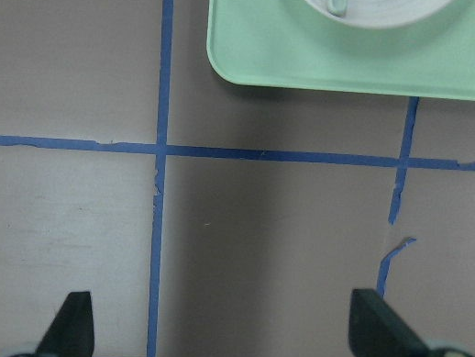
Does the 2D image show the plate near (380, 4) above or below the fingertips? above
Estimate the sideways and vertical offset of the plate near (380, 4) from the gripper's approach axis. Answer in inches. 6.1 in to the right and 6.4 in up
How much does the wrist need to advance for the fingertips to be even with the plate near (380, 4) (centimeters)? 27.0 cm
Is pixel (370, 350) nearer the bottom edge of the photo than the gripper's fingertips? yes
